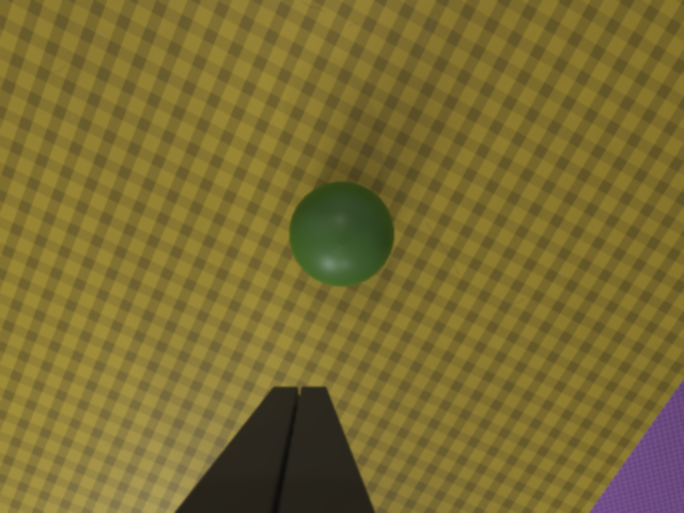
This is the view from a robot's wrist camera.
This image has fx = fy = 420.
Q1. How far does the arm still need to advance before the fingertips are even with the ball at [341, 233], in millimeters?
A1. 136 mm in the pointing direction.

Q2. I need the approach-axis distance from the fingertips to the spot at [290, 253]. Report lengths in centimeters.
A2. Around 20.3 cm to go.

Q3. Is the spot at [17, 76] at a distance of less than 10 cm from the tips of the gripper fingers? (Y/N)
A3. N

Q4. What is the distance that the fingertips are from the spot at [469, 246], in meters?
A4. It's 0.229 m.

